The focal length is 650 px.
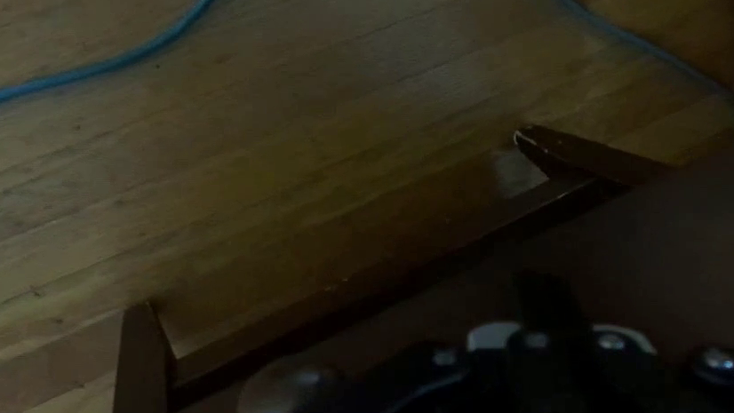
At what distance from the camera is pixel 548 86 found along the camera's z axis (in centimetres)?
68.9

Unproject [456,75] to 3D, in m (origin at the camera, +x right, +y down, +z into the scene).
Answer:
(0.090, -0.131, 0.656)

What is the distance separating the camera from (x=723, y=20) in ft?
2.39

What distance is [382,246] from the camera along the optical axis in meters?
0.68

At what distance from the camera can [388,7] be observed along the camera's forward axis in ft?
2.03

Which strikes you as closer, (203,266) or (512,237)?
(512,237)

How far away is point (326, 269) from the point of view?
2.202 ft

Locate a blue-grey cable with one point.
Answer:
(134, 53)

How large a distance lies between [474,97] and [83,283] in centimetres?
41.5

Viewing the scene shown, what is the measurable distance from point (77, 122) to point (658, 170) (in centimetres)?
47.7

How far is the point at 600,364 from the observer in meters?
0.12

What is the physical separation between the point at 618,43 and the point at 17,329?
2.165 feet

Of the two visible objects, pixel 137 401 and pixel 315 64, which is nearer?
pixel 137 401

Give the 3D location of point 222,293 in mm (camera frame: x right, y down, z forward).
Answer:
(-141, 86, 648)

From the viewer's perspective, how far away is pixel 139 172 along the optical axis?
597 millimetres

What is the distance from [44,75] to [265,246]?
235mm

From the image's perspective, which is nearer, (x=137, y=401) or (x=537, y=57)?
(x=137, y=401)

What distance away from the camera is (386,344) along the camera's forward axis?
176mm
